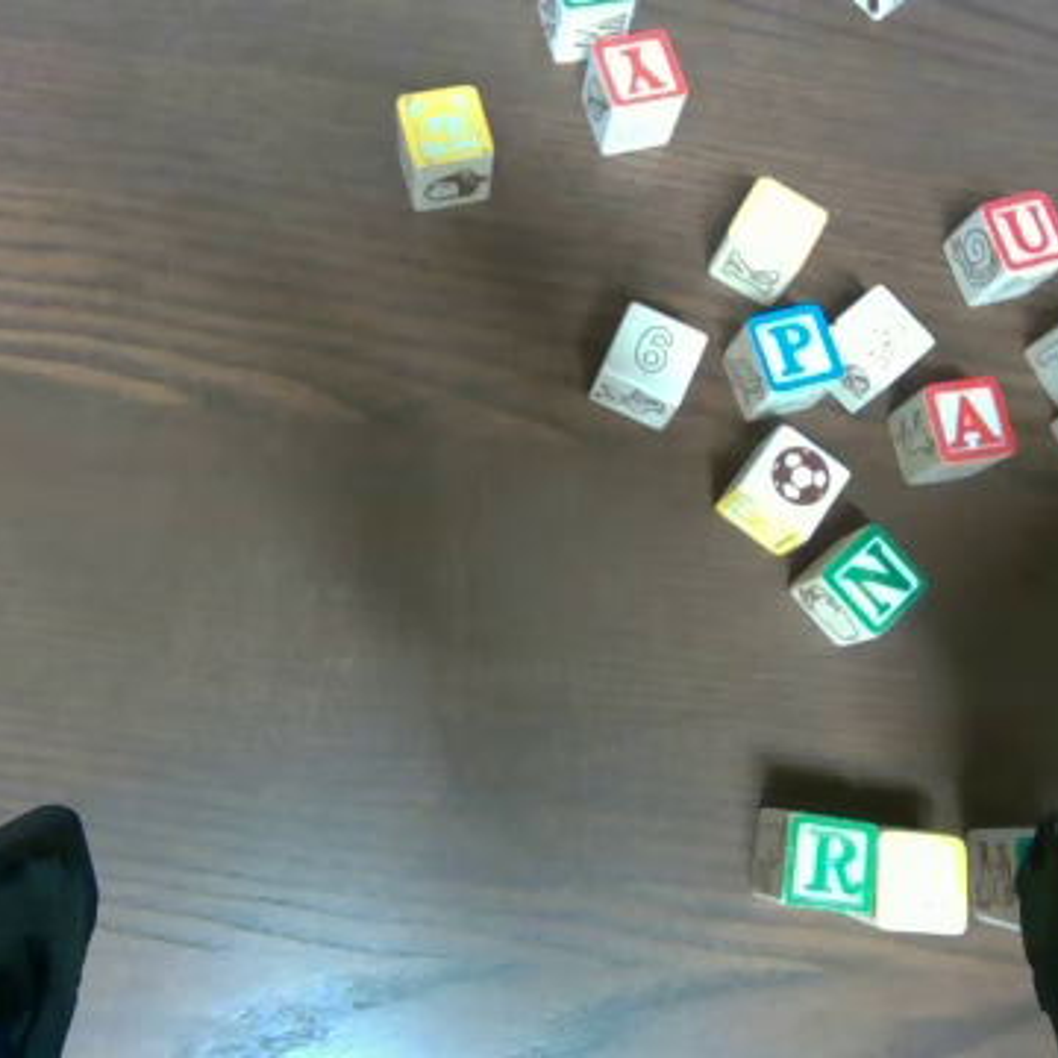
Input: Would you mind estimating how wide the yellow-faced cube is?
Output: about 0.029 metres
